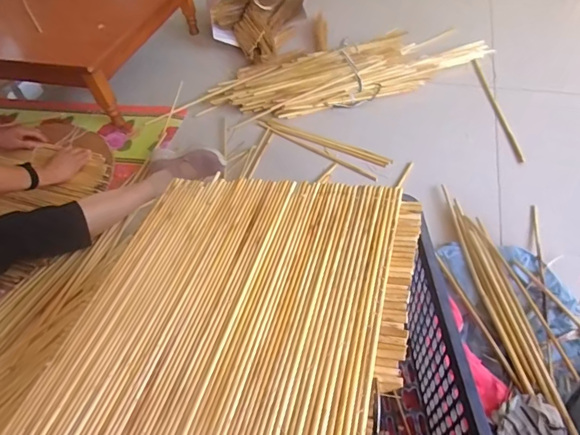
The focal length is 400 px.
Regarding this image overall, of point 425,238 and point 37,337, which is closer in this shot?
point 425,238

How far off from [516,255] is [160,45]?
5.327 feet

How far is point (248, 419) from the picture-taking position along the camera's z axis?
452 millimetres

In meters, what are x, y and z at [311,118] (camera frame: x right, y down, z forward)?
(0.072, -0.331, 1.350)

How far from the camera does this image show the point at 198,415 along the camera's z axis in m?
0.467

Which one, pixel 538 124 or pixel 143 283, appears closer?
pixel 143 283

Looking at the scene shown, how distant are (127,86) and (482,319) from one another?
5.560 feet

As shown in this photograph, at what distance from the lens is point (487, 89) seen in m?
1.284

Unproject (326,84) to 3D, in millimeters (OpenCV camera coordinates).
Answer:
(118, -434, 1309)

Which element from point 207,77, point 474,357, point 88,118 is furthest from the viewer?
point 207,77

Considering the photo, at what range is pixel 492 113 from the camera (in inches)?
47.94

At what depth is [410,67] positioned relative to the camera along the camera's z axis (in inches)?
52.90

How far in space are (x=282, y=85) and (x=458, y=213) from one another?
0.713 m

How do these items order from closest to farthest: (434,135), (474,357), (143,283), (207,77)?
(143,283) < (474,357) < (434,135) < (207,77)

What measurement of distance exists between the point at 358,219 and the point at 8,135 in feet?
3.953

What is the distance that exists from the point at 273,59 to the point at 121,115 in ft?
1.846

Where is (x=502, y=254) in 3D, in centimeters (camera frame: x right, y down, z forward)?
(48.0, 8.4, 89.6)

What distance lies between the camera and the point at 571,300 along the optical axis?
810mm

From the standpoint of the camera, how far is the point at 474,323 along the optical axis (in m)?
0.821

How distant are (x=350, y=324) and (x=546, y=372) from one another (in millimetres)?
470

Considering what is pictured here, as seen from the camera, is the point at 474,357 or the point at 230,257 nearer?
the point at 230,257

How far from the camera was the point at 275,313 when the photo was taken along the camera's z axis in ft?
1.776

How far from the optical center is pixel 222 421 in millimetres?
456
